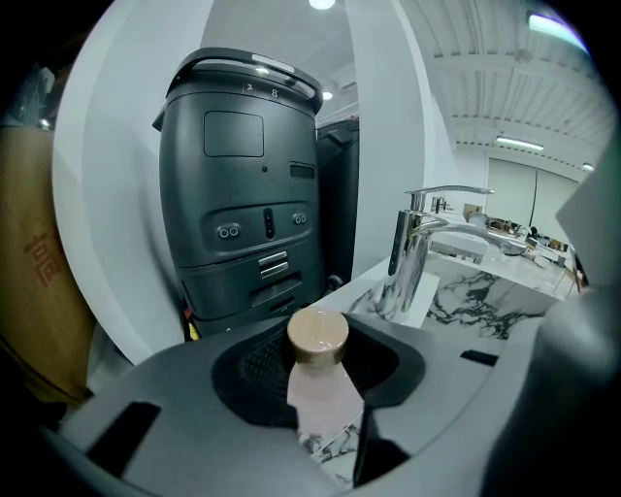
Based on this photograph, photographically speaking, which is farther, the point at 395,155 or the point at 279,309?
the point at 279,309

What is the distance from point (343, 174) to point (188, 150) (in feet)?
2.126

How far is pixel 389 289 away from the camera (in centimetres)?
17.9

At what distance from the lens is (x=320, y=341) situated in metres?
0.076

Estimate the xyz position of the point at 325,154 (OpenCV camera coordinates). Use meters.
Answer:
(0.074, -0.508, 0.738)

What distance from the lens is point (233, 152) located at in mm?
307

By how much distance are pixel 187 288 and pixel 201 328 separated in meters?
0.151

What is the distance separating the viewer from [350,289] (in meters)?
0.198

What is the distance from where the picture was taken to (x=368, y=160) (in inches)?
18.94

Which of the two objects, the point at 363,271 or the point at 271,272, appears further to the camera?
the point at 363,271

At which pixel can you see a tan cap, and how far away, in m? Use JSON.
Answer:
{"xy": [319, 336], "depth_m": 0.079}

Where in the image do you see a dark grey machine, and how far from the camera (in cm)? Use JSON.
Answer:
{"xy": [247, 183], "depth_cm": 35.5}

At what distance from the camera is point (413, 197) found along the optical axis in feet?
0.465

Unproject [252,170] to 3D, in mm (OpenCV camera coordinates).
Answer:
(-160, -203, 352)

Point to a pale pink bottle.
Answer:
(327,409)

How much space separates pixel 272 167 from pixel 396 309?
0.444m

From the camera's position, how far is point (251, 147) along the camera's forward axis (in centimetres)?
33.0

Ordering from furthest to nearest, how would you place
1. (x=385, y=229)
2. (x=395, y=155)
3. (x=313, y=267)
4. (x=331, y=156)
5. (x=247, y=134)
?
(x=331, y=156)
(x=313, y=267)
(x=385, y=229)
(x=395, y=155)
(x=247, y=134)

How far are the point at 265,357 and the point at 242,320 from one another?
18.17 inches

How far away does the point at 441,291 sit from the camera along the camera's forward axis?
0.937ft
